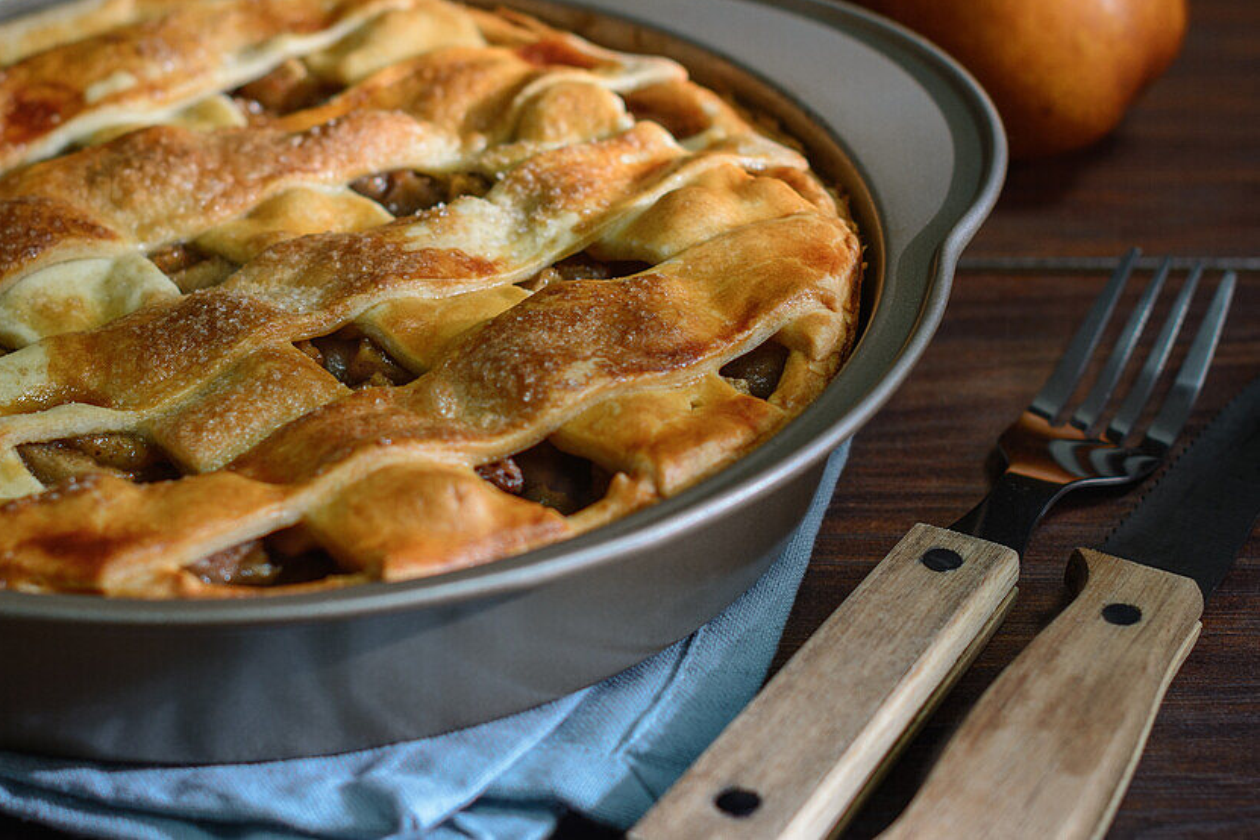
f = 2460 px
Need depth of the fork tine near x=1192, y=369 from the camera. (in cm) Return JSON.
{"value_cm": 54.4}

